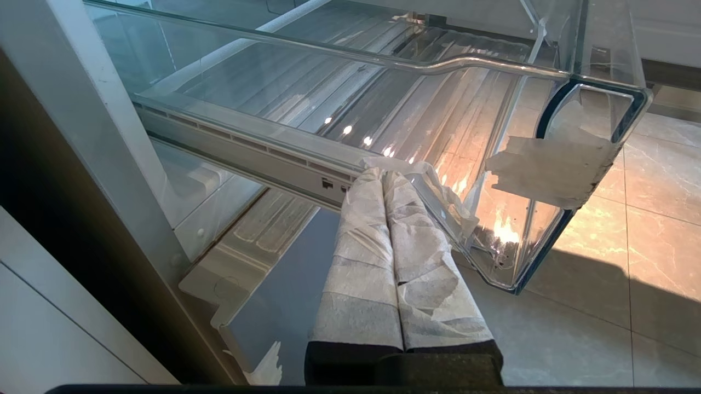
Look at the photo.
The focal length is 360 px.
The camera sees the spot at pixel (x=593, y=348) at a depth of 95.2 centimetres.
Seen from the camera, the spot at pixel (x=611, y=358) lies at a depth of 93.5 centimetres.
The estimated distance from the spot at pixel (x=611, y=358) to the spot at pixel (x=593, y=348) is 4.3 centimetres.
